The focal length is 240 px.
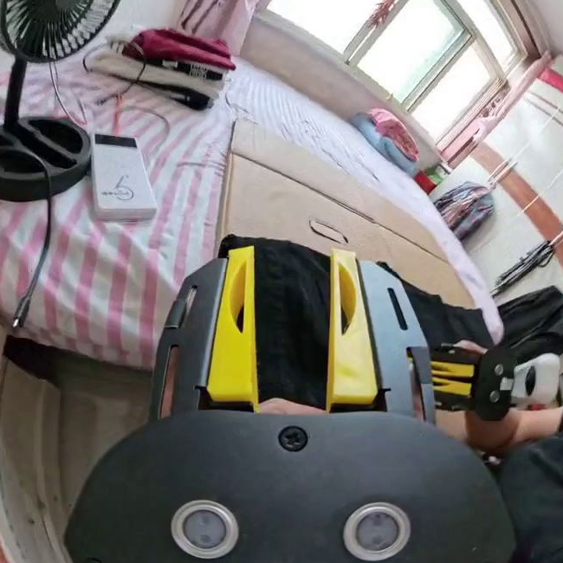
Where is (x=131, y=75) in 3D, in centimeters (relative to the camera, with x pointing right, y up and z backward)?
(-63.1, 81.9, -65.0)

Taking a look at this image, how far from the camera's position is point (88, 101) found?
514mm

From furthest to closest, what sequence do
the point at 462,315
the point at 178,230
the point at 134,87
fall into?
1. the point at 462,315
2. the point at 134,87
3. the point at 178,230

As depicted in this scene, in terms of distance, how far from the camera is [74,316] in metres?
0.329

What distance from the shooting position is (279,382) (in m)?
0.372

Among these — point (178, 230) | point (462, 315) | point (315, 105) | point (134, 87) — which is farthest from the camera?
point (315, 105)

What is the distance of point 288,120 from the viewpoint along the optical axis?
153.1 cm

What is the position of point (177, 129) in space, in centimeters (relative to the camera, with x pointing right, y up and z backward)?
(-38.2, 54.1, -72.5)

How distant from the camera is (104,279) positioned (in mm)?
369

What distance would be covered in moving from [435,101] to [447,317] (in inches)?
184.73

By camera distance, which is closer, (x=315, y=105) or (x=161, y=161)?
(x=161, y=161)

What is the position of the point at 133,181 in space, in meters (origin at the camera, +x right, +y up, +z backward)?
(-0.344, 0.222, -0.471)

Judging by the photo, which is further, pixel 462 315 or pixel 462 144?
pixel 462 144

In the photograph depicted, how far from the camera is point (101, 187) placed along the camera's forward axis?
406mm

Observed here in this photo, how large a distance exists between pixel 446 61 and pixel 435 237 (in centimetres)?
372.1

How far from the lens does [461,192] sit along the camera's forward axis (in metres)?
3.282

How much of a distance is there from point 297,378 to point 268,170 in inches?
29.31

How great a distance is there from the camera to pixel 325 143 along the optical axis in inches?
66.61

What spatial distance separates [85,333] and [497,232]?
4.549 meters

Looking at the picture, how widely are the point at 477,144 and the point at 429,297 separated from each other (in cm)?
460.9

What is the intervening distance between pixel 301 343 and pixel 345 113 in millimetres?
3841

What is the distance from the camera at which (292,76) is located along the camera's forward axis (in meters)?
2.567

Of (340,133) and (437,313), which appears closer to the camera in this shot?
(437,313)
